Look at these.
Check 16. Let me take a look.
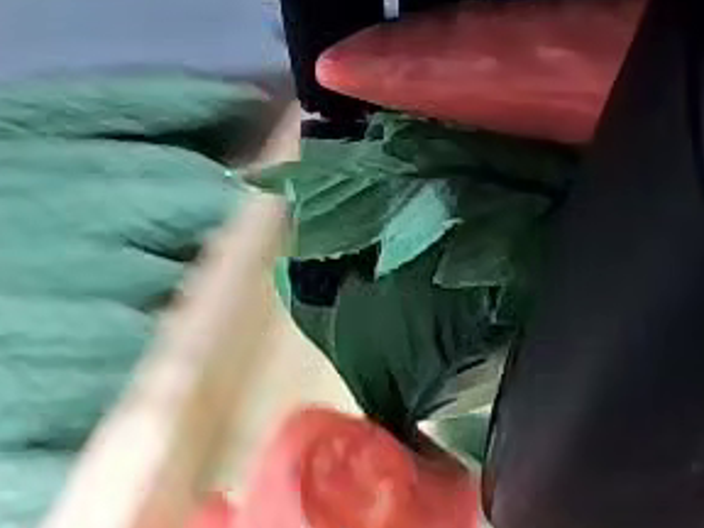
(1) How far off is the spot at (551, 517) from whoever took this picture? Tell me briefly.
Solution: About 8.4 cm from the camera.
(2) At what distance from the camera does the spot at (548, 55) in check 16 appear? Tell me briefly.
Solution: Maybe 8.3 cm.
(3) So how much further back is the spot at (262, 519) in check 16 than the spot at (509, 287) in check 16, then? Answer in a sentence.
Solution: It's 2.1 cm farther away.
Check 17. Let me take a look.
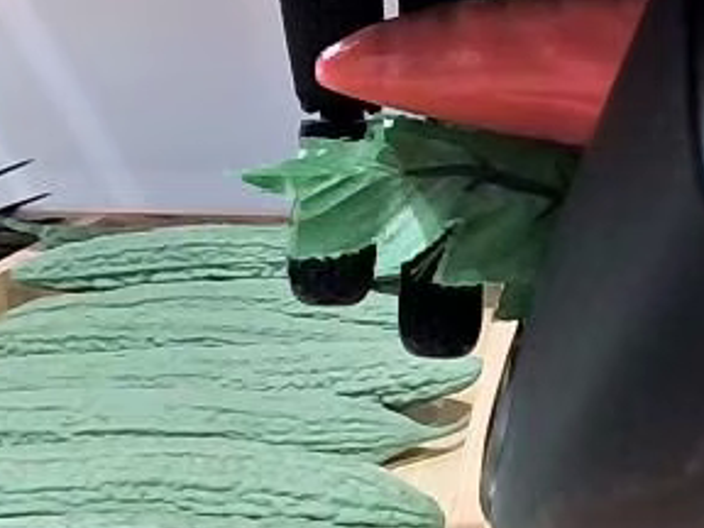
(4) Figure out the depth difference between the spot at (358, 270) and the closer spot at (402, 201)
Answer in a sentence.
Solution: That's about 2.2 cm.
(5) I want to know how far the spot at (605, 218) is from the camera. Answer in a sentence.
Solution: I'd estimate 6.2 cm.
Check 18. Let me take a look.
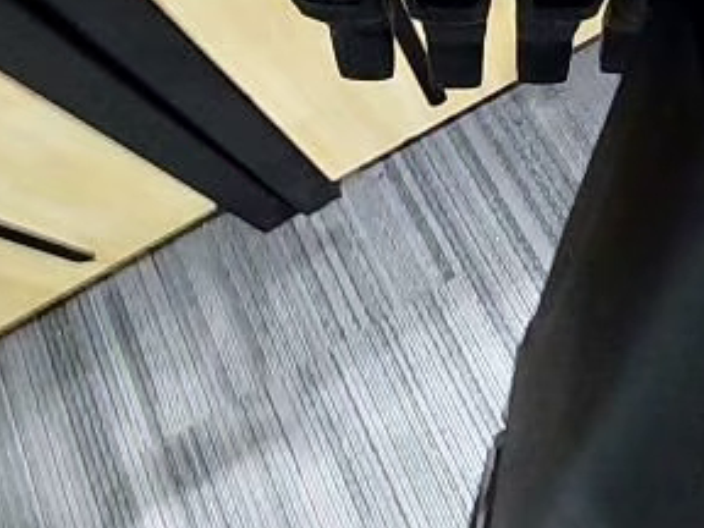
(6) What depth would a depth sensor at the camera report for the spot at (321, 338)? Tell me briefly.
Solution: Somewhere near 75.8 cm.
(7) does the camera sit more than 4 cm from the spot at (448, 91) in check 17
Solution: Yes.
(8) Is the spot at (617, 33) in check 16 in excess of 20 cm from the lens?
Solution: No.
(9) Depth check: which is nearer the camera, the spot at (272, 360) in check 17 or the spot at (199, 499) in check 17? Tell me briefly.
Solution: The spot at (199, 499) in check 17, it seems.
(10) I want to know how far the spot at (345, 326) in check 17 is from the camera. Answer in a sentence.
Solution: I'd estimate 42.8 cm.
